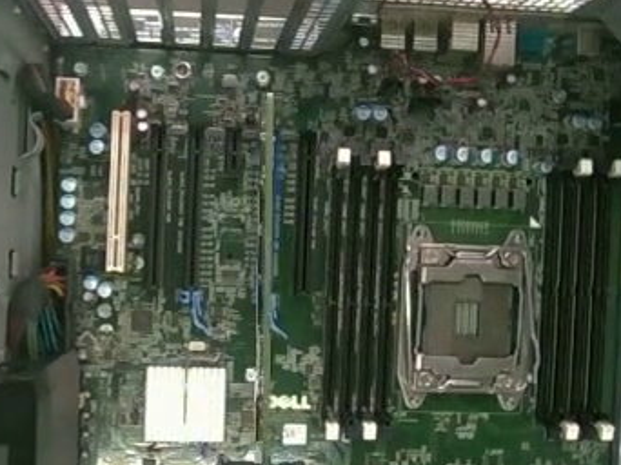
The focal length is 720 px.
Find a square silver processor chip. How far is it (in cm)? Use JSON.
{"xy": [467, 320], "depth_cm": 40.4}
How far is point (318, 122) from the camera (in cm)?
40.1
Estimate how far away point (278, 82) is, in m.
0.399
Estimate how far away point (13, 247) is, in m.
0.335
